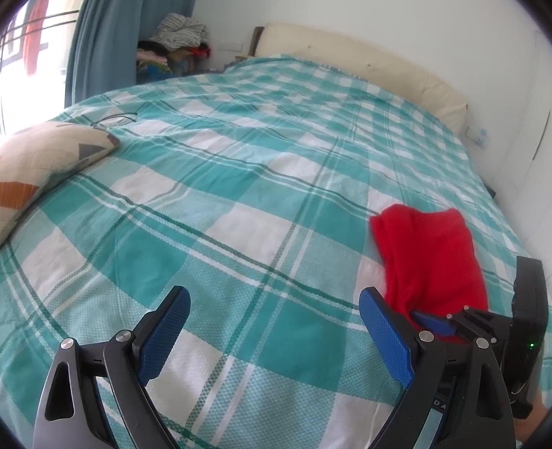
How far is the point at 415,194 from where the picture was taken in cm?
42.2

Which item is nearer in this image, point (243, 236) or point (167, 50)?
point (243, 236)

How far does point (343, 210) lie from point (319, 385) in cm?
23.2

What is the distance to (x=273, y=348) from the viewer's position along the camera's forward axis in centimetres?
15.9

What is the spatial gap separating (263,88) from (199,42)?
111.2 centimetres

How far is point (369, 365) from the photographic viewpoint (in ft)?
0.515

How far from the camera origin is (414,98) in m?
1.134

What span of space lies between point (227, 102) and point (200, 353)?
670mm

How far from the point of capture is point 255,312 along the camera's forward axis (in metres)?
0.180

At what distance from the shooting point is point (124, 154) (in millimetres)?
321

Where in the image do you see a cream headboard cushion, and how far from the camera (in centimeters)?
(367, 61), 112.6 centimeters

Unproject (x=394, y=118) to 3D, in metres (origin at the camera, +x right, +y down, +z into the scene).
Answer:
(0.678, -0.606, 1.054)

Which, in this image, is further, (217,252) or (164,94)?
(164,94)

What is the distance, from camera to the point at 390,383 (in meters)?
0.145

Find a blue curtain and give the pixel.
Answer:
[101, 39]

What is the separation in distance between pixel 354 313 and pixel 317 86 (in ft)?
4.249

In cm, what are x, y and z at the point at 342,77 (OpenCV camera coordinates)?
(41.0, -90.3, 113.3)

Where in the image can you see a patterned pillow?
[28, 167]

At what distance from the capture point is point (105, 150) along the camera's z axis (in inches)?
11.92
